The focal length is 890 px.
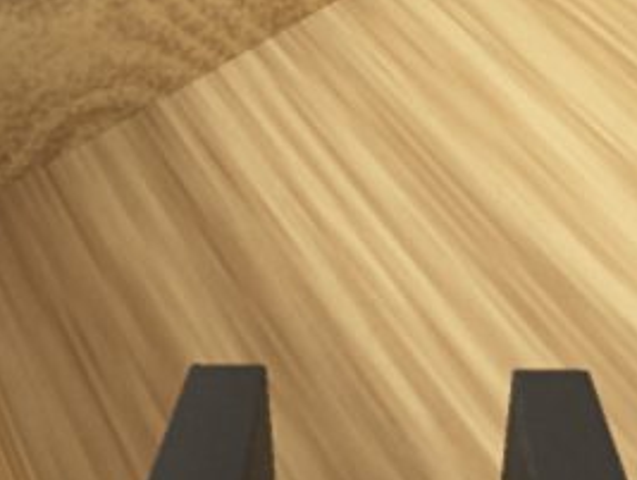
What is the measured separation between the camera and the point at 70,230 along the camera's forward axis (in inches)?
9.94

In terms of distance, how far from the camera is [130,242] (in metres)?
0.247

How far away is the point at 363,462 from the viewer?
7.98 inches

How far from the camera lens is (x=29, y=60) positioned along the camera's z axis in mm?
238

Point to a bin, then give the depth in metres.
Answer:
(399,213), 0.235 metres

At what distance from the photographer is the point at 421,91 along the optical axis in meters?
0.255

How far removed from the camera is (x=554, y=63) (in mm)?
251

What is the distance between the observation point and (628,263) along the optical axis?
21.5 cm
